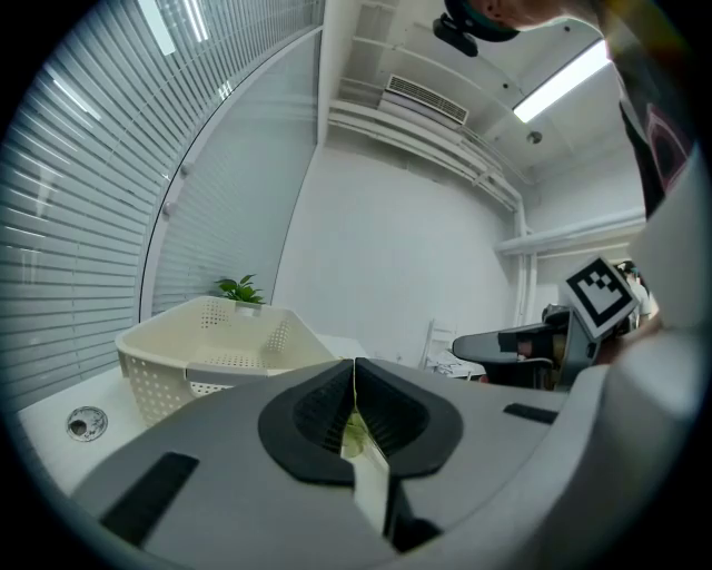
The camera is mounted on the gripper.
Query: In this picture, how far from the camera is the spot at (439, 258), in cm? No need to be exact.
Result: 192
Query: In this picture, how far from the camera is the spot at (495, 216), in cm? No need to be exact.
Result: 221
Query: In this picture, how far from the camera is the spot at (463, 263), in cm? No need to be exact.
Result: 199
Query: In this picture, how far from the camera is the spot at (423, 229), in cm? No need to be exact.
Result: 188
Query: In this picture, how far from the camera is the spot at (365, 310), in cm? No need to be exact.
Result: 170
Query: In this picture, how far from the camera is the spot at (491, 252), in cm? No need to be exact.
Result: 213
